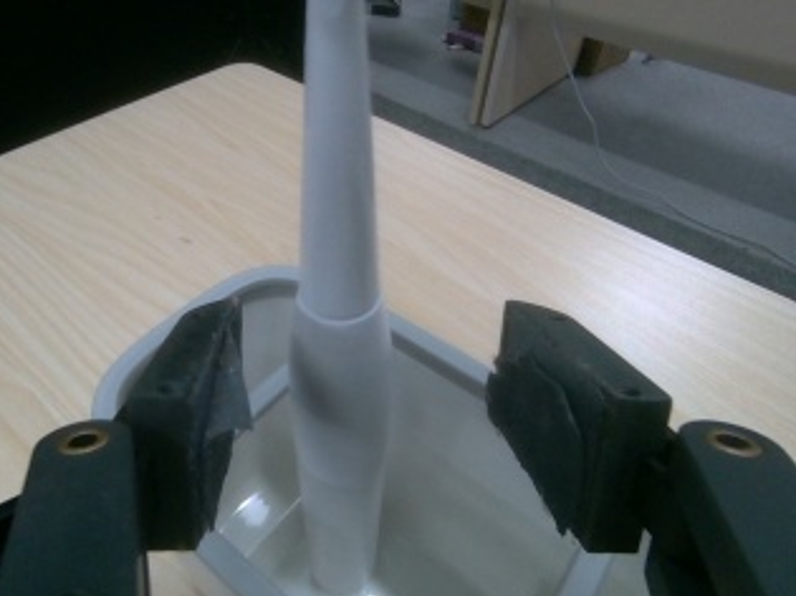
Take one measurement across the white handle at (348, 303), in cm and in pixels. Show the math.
Physical size: about 1.7 cm
Opposite edges: (294, 303), (380, 303)
Apparent size = 380 - 294 = 86 px
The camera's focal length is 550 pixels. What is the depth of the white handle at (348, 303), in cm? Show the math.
Depth = focal length * physical size / apparent size = 550 * 1.7 / 86 = 10.9 cm
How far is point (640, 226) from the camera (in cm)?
140.6
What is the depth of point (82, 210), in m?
0.369
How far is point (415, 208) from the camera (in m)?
0.366
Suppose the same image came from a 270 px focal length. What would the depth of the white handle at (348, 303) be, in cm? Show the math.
Depth = focal length * physical size / apparent size = 270 * 1.7 / 86 = 5.3 cm
